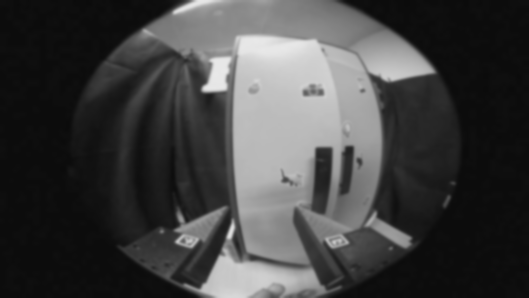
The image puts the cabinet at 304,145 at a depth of 25.4 centimeters.
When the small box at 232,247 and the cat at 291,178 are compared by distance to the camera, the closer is the cat.
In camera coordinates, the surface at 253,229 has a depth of 30.8 centimeters.
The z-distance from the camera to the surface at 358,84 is 26.6 centimeters.
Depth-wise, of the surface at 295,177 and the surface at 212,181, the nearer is the surface at 295,177.
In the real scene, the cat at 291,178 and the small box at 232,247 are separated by 40.2 centimeters, point to point.
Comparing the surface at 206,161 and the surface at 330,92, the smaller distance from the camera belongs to the surface at 330,92.
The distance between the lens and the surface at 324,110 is 23.3 centimeters.
